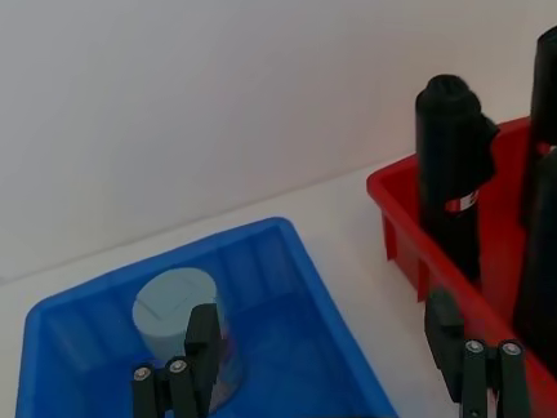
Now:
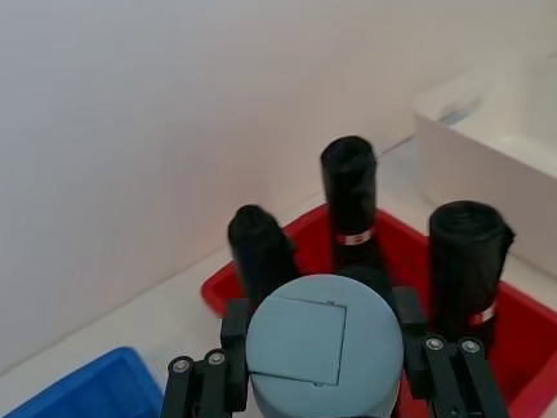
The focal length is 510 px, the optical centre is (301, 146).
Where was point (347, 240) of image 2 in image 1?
[551, 151]
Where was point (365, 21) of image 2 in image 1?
out of view
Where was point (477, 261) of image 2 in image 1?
out of view
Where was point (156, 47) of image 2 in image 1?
out of view
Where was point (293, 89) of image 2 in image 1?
out of view
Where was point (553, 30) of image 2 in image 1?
out of view
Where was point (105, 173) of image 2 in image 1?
[283, 45]
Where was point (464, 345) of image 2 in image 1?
on the gripper
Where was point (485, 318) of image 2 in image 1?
out of view
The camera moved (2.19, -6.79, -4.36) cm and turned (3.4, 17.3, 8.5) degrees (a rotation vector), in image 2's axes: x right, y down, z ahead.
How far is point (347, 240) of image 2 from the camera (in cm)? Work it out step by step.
In image 1: (551, 151)
Lens distortion: small
Without the rotation = (551, 151) rotated by (-3.4, -17.3, -8.5) degrees = (381, 157)
Parallax in y = 157 - 240 = -83 px
Pixels from centre = 157 - 146 = 11 px
Depth = (focal length * move down - pixels from centre * move ahead) / parallax = (510 * (-6.79) - 11 * (-4.36)) / (-83) = (-3462.9 - (-47.96)) / (-83) = -3414.94 / (-83) = 41.1 cm
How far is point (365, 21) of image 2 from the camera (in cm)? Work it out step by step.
In image 1: out of view, so can't triangulate
Estimated depth ~ 55.7 cm
